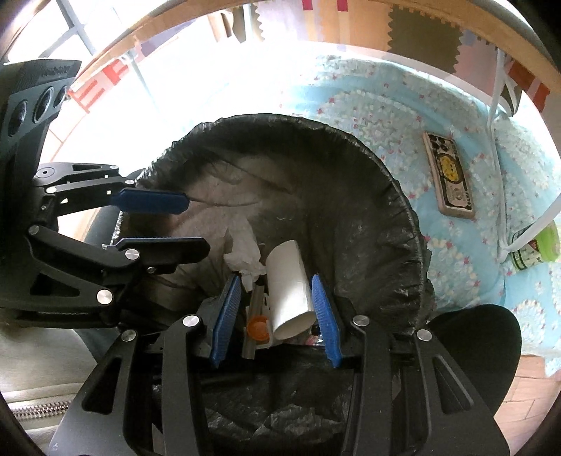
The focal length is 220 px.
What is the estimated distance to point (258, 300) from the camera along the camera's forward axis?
255 mm

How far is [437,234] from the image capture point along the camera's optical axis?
0.239m

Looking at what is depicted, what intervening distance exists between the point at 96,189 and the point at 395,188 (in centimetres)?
18.5

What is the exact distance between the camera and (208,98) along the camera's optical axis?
0.459 metres

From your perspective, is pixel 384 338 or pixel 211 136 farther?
pixel 211 136

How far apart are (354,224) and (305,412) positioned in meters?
0.137

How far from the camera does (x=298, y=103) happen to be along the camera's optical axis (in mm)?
356

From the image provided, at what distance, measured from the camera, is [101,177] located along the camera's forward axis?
11.6 cm

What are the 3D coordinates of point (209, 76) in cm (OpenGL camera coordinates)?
(-21.1, 45.7, -50.1)

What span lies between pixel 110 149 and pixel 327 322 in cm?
79.0

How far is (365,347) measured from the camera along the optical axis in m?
0.062

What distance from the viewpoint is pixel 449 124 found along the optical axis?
0.934 ft

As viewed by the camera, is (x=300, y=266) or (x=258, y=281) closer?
(x=300, y=266)

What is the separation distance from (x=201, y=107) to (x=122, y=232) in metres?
0.433

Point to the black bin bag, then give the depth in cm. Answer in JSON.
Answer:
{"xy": [396, 223], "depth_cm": 11.1}

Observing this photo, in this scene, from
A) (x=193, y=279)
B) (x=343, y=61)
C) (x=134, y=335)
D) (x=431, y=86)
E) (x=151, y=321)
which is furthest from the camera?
(x=343, y=61)

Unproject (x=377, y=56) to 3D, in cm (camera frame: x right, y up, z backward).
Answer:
(24.9, 43.8, -37.2)

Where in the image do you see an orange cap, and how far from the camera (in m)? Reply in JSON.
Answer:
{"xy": [257, 326], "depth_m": 0.234}

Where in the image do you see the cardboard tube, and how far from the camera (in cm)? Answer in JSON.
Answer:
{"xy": [289, 285], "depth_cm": 21.4}

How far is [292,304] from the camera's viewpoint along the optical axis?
0.196 meters
